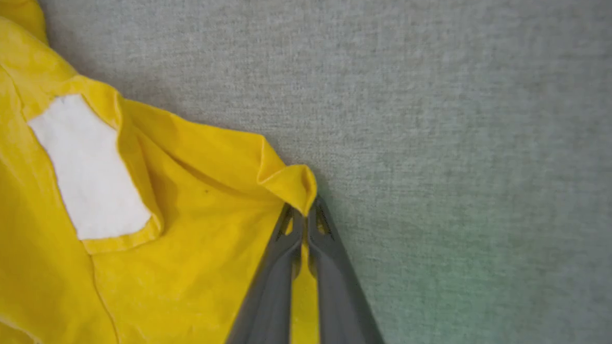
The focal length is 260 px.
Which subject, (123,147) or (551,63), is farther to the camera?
(123,147)

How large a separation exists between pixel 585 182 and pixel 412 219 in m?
0.053

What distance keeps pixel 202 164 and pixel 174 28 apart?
0.057 meters

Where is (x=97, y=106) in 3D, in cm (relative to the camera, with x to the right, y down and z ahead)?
(-8.8, -2.8, 10.5)

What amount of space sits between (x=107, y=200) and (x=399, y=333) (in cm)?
14.2

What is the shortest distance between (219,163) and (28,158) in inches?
4.24

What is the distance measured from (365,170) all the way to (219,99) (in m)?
0.066

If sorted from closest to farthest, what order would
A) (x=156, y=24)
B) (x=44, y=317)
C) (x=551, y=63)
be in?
(x=551, y=63), (x=156, y=24), (x=44, y=317)

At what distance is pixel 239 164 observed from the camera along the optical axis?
109 millimetres

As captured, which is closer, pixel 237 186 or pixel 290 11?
pixel 290 11

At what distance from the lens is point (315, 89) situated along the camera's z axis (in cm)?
9.4

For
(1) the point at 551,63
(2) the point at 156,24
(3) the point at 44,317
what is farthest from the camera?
(3) the point at 44,317

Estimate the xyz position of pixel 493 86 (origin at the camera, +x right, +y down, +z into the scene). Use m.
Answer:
(0.059, -0.027, 0.080)

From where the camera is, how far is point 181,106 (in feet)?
0.369

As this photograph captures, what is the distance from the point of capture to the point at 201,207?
11.6 cm

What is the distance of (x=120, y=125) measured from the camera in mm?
104

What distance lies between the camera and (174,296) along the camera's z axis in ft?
0.392

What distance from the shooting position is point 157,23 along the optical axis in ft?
0.342

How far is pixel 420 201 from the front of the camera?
0.304 ft

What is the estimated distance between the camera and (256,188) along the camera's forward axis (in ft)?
0.360

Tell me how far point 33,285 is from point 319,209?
162 mm

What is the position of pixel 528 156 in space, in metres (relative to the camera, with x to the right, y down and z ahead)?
(0.070, -0.005, 0.080)

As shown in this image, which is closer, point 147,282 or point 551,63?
point 551,63
